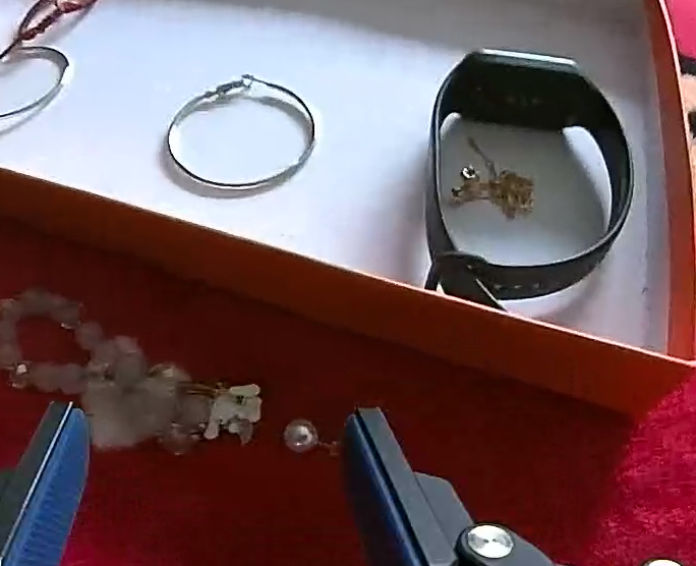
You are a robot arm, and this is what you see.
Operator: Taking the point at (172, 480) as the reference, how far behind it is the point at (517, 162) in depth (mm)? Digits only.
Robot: 57
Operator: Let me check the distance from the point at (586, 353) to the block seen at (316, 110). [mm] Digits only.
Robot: Not in the image
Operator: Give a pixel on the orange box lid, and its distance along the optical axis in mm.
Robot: (679, 120), 174 mm
